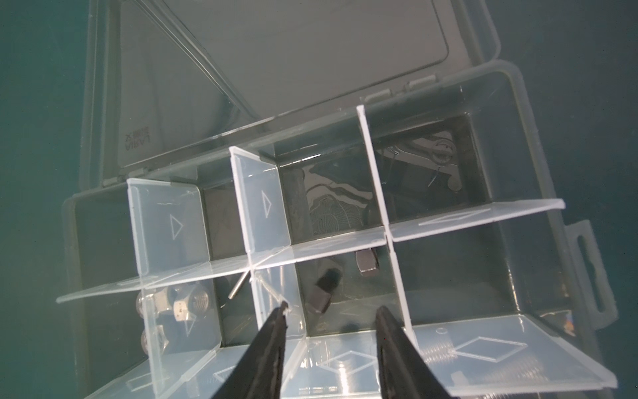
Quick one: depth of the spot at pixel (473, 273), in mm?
145 mm
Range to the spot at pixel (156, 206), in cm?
14.8 cm
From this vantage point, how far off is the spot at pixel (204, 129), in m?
0.193 m
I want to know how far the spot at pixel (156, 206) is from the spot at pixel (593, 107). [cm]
28.7 cm
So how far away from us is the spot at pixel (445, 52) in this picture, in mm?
155 mm
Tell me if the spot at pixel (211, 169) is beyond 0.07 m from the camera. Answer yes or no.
yes
